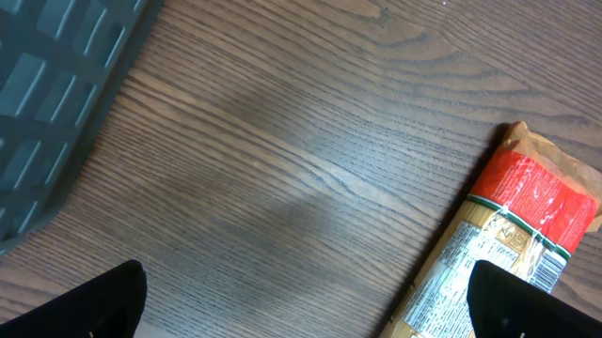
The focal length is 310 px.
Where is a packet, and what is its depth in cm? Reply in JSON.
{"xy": [530, 210], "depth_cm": 20.4}
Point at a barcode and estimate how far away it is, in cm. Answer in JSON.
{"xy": [550, 266], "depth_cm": 20.7}
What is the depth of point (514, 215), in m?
0.20
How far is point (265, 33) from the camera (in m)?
0.22
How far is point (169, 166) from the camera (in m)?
0.22
